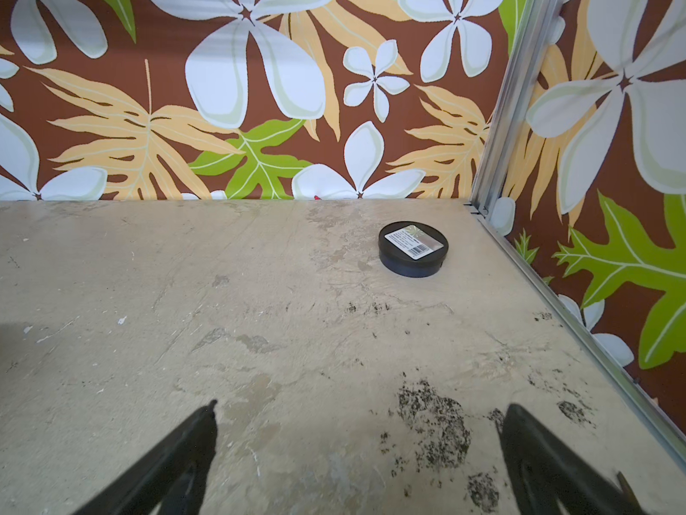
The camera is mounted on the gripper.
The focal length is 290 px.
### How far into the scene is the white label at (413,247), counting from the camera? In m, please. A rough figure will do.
~0.33m

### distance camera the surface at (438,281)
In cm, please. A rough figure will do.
~32cm

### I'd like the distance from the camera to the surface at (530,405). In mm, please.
~212mm

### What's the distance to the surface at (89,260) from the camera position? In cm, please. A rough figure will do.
~33cm

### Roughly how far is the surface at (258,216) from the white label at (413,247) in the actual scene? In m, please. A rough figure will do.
~0.22m

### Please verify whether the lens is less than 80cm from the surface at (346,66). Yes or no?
Yes

